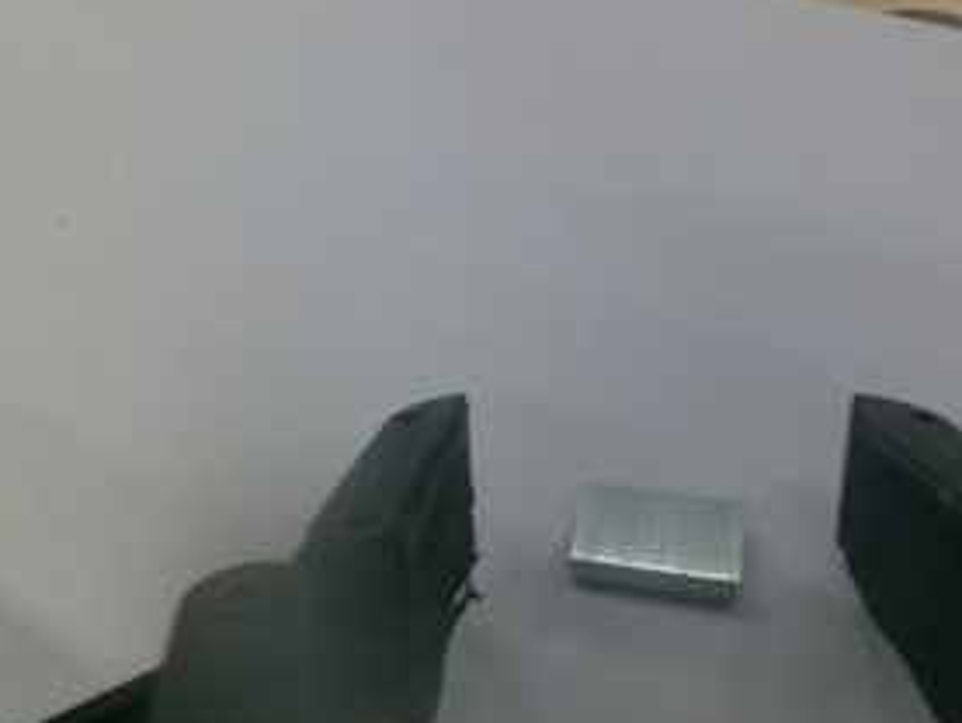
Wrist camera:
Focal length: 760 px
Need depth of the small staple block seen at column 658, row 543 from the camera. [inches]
4.2 inches.
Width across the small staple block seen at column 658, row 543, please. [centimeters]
1.4 centimeters.
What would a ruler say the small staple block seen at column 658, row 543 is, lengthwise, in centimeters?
2.3 centimeters.
